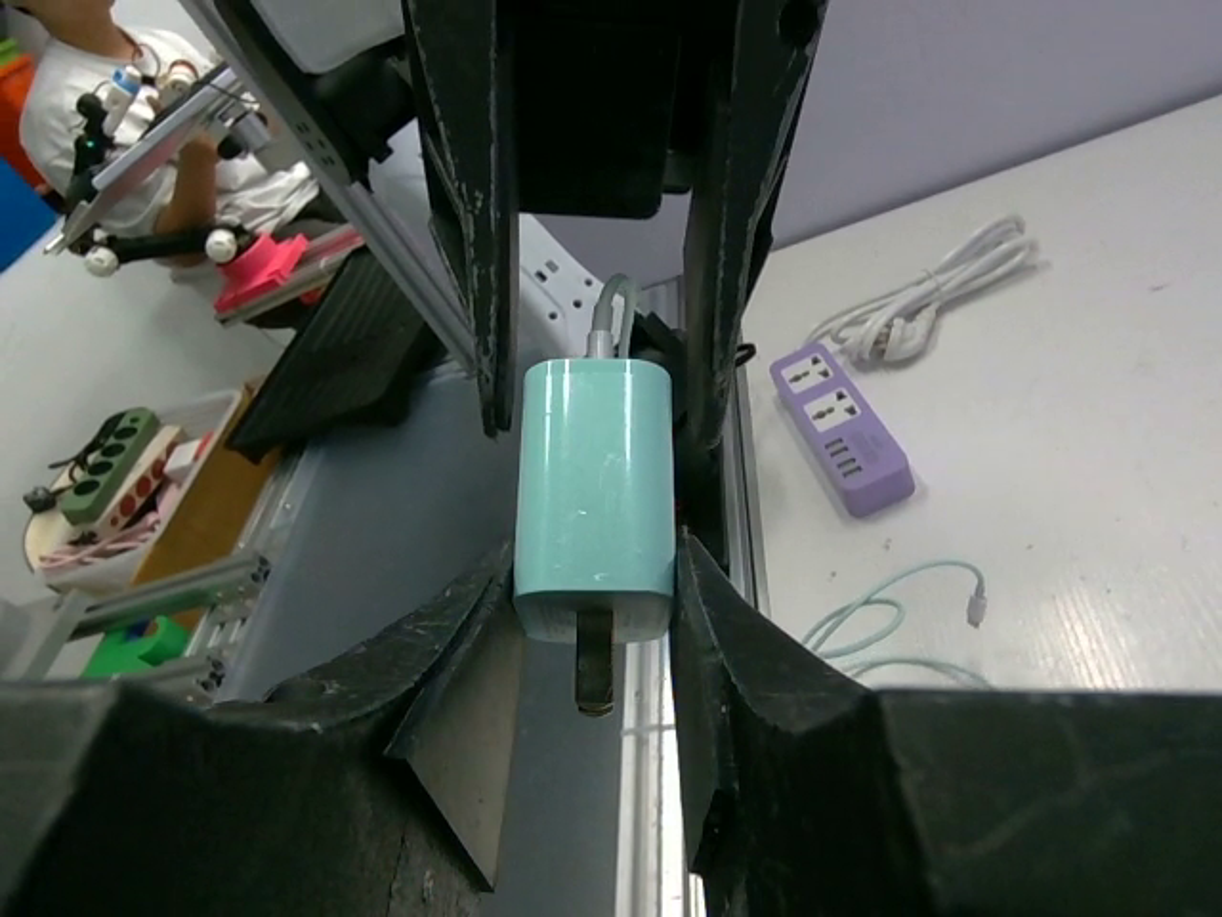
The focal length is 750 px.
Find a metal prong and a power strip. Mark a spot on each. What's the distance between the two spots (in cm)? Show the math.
Metal prong: pixel (600, 660), depth ~ 8.4 cm
Power strip: pixel (860, 457), depth ~ 51.6 cm
Gap across the image ~ 16.5 cm
Depth gap = 51.6 - 8.4 = 43.2 cm
Straight-line distance = sqrt(gap across the image**2 + depth gap**2) = sqrt(16.5**2 + 43.2**2) = 46.2 cm
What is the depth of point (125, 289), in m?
1.99
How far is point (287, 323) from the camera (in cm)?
139.8
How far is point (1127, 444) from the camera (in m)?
0.47
